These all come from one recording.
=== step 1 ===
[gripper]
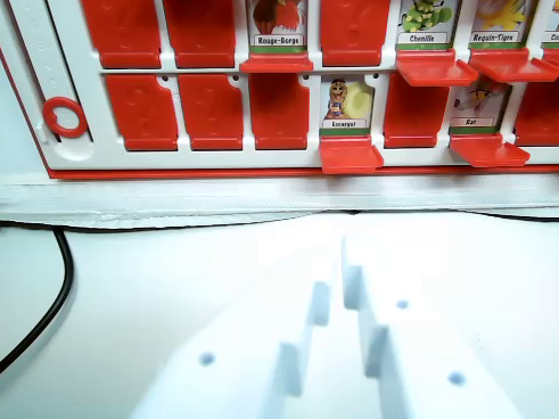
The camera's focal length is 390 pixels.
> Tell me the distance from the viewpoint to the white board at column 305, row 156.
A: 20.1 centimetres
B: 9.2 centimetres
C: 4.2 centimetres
A: 20.1 centimetres
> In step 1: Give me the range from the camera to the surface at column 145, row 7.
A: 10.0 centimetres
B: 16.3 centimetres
B: 16.3 centimetres
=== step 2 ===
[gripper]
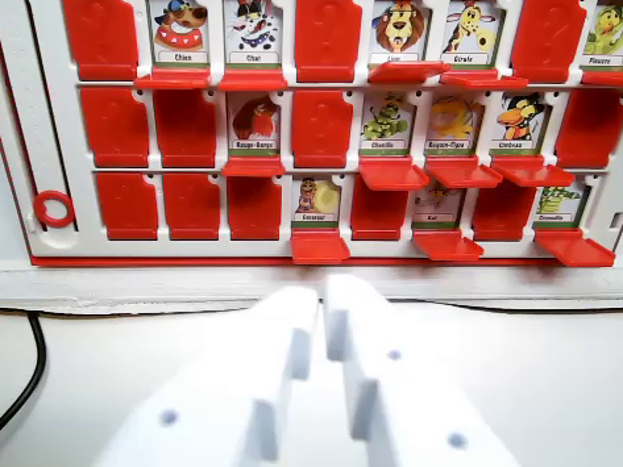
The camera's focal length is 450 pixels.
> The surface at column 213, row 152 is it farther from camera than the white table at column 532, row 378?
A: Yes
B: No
B: No
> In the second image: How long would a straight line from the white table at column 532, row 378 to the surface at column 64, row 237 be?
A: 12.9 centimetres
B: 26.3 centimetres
B: 26.3 centimetres
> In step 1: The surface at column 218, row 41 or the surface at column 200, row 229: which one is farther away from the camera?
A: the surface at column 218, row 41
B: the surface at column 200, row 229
B: the surface at column 200, row 229
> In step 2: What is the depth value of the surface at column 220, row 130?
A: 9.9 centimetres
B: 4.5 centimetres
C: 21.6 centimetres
C: 21.6 centimetres
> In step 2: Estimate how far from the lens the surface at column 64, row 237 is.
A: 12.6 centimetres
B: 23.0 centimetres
B: 23.0 centimetres
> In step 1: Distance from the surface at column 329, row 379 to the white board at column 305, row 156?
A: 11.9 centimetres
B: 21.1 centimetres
A: 11.9 centimetres
